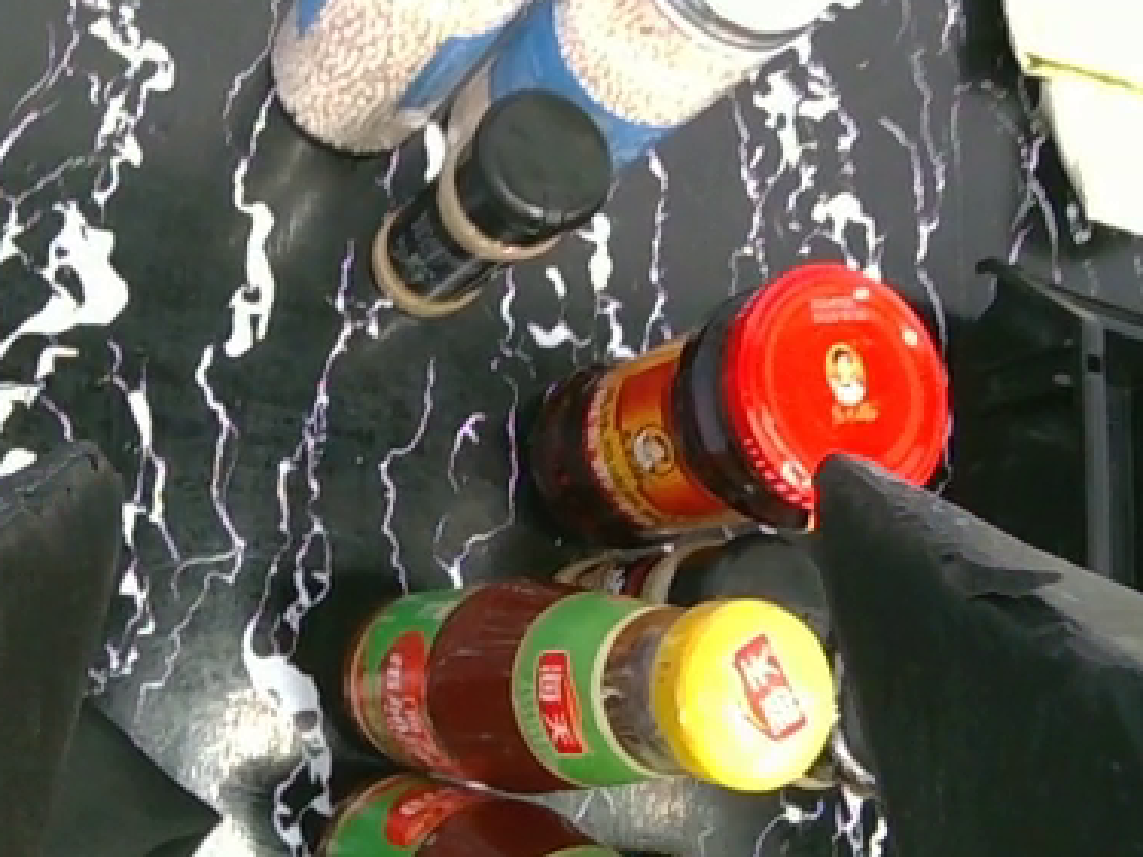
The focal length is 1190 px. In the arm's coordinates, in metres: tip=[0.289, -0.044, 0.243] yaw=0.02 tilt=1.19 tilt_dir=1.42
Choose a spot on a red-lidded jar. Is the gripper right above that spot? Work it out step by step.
Red-lidded jar: at (711, 428)
Where the gripper would land: (179, 594)
Error right in the image ≈ 0.114 m
Error up in the image ≈ 0.039 m
Image right, in the arm's axes = (cos(yaw), sin(yaw)) = (cos(0.02), sin(0.02)) = (1.000, 0.020)
Image up, in the arm's axes = (-sin(yaw), cos(yaw)) = (-0.020, 1.000)
Move = error right * image right + error up * image up = 0.114 * (1.000, 0.020) + 0.039 * (-0.020, 1.000) = (0.113, 0.041) m
Goal = tip + move = (0.289, -0.044) + (0.113, 0.041) = (0.402, -0.003) m
Length of the move = sqrt(0.113^2 + 0.041^2) = 0.120 m
Lined up (within 0.02 m)? 0.120 >= 0.02, so no
